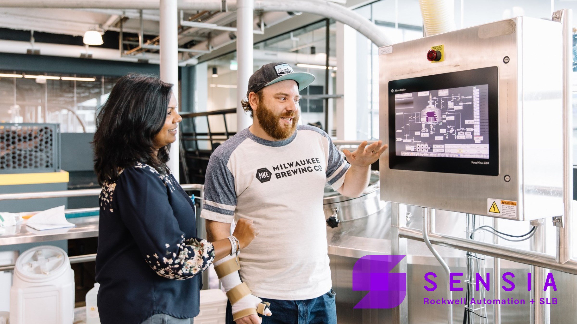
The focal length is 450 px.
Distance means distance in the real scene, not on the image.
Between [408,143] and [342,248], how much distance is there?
119cm

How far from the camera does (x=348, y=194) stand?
5.84 feet

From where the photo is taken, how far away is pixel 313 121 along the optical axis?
7.50 metres

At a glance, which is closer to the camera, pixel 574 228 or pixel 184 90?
pixel 574 228

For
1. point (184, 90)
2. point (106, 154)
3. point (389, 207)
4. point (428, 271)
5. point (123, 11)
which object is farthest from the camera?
point (184, 90)

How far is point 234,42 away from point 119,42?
8.76ft

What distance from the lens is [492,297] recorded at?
93.6 inches

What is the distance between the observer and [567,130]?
139 cm

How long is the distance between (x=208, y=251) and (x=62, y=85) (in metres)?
9.95

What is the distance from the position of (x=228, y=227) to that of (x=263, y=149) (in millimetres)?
301

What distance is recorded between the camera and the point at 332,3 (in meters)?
3.85

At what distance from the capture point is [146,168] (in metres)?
1.28

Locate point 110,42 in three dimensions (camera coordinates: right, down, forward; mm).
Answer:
(-3875, -2612, 9789)

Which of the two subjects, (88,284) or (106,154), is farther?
(88,284)

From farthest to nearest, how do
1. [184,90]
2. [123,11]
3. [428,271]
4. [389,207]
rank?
[184,90], [123,11], [389,207], [428,271]

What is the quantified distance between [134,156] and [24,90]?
9901mm

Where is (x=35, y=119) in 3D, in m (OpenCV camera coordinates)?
(-5.55, -0.93, 9.86)

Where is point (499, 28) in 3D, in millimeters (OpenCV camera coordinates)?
(649, -412, 1382)

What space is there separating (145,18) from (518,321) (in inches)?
267

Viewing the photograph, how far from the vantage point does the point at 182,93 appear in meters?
11.4

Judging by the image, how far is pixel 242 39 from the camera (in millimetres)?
3707

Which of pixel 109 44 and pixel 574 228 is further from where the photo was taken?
pixel 109 44

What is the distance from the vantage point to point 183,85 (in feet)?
37.3
